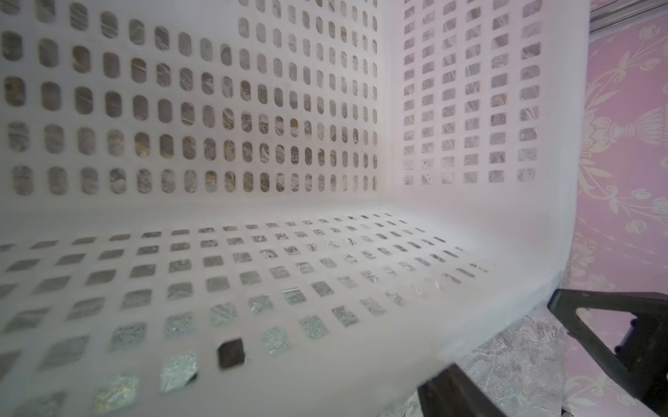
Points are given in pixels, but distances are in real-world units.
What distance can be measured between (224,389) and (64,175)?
11.0 cm

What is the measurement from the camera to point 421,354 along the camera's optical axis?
2.91 inches

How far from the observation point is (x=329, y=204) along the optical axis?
6.62 inches

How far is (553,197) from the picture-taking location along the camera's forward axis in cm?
12.7

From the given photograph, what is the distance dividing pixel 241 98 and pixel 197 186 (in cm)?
5.2

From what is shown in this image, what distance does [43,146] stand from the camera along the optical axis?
9.5 centimetres

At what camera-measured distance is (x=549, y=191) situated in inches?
5.04

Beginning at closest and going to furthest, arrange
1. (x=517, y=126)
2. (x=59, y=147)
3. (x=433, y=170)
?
1. (x=59, y=147)
2. (x=517, y=126)
3. (x=433, y=170)

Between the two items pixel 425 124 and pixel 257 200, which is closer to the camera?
pixel 257 200

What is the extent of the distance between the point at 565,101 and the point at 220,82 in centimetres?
17.6

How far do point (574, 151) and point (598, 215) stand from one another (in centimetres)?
53.2

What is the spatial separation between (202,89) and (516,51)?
17.0cm

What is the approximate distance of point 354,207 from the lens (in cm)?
17.2

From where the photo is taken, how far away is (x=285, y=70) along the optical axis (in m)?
0.146

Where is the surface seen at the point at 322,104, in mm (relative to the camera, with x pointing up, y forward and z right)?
(66, 161, -8)

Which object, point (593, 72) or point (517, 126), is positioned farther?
point (593, 72)

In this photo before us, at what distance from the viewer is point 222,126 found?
0.425 ft

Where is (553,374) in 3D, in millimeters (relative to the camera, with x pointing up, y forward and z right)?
(-270, 428, 380)

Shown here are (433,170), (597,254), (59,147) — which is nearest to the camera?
(59,147)

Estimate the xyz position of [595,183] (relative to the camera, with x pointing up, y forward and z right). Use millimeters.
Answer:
(46, 483, 512)

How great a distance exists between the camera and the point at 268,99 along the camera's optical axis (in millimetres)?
142
